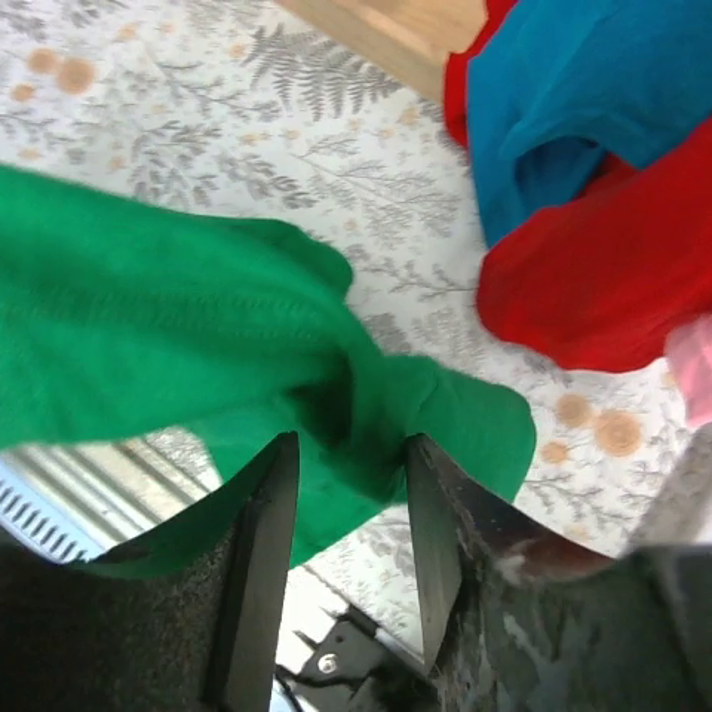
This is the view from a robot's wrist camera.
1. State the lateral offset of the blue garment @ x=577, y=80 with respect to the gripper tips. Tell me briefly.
3.8 in right, roughly.
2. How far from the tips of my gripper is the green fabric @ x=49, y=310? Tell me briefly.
Close to 3.0 in.
